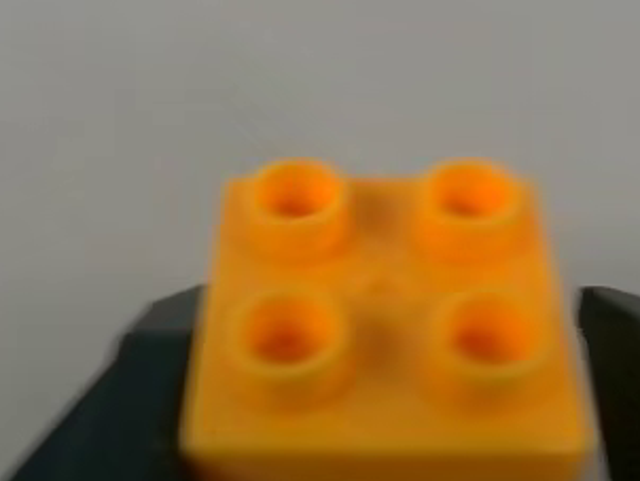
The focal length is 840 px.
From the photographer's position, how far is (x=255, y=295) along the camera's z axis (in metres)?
0.075

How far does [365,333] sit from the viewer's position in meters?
0.075

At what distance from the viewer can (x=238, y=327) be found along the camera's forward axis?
72 millimetres

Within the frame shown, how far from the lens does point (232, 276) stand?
0.081 m

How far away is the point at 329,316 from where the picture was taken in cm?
7.3

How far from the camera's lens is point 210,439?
0.224 ft

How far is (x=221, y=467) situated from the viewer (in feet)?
0.226

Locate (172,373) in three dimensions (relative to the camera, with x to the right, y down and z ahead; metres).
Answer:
(-0.013, 0.012, 0.075)

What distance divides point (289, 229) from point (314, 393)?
0.018m

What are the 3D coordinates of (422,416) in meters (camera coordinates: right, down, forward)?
(0.008, 0.014, 0.067)

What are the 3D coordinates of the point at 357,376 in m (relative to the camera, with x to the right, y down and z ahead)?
(0.003, 0.012, 0.071)

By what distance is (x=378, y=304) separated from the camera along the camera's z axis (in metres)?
0.077

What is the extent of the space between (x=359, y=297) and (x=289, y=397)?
0.047 ft

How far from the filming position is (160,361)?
0.252 ft

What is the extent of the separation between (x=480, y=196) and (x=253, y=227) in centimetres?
2.3

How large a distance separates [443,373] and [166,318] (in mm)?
32
